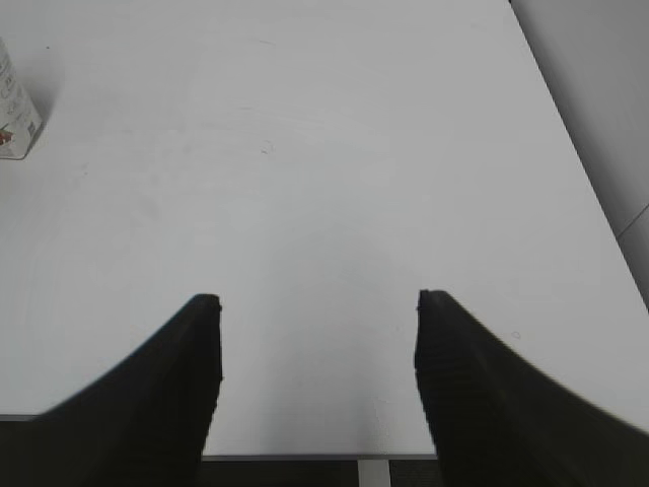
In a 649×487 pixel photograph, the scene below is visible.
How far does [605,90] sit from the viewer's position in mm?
545

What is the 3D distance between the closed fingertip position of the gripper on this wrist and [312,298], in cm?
26.5

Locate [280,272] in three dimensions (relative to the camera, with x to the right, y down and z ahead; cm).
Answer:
(-3.7, 3.8, 39.4)

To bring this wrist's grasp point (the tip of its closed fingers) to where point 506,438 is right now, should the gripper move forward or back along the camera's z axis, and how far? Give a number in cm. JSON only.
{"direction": "back", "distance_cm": 4.9}

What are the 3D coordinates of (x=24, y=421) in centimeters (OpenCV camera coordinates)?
(-18.9, 12.3, 31.4)

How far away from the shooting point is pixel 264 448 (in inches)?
12.49

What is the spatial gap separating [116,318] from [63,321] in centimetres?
3.5

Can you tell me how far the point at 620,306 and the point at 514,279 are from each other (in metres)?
0.085

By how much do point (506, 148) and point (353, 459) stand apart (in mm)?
337

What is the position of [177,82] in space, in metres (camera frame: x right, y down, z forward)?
(-0.154, -0.147, 0.518)

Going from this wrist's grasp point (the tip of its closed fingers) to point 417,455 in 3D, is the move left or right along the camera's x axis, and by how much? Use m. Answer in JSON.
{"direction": "right", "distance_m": 0.060}

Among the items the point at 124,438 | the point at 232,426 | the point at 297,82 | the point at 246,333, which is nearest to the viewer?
the point at 124,438

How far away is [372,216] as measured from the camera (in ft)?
1.437

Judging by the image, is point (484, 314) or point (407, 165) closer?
point (484, 314)

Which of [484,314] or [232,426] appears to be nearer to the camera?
[232,426]

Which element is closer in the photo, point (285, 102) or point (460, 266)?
point (460, 266)

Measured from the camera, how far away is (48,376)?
1.083 feet

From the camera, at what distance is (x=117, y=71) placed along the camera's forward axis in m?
0.518

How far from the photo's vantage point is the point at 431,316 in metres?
0.107

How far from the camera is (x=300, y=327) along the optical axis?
0.369 meters

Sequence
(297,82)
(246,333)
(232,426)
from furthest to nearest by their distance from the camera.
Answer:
(297,82) → (246,333) → (232,426)

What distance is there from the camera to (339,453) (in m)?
0.321

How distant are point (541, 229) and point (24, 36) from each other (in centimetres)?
56.4

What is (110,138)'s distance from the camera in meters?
0.462

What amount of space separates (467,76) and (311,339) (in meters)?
0.372

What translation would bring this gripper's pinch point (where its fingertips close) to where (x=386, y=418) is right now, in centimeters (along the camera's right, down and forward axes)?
(4.1, 10.5, 21.5)

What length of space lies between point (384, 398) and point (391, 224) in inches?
5.95
